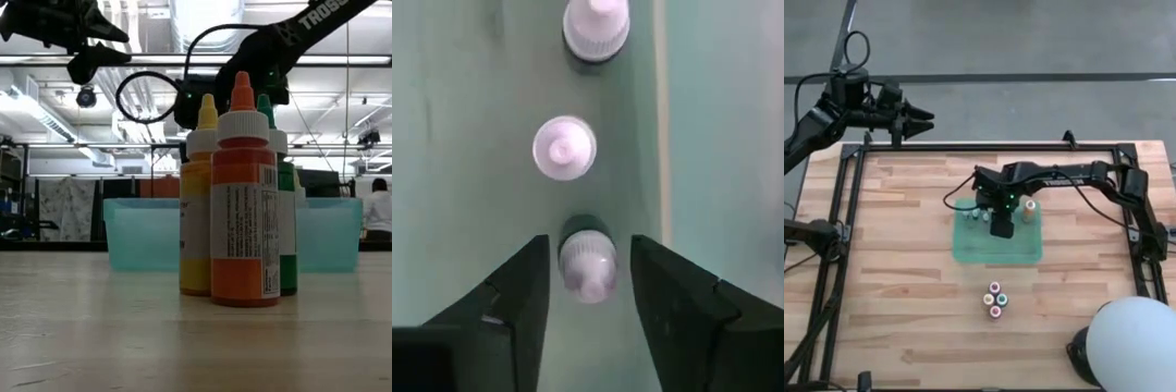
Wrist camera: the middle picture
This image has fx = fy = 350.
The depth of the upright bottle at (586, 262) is 10 centimetres.
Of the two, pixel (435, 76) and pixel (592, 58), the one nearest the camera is pixel (592, 58).
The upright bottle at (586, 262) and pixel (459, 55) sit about 9 centimetres from each other.
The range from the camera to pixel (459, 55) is 12 centimetres.
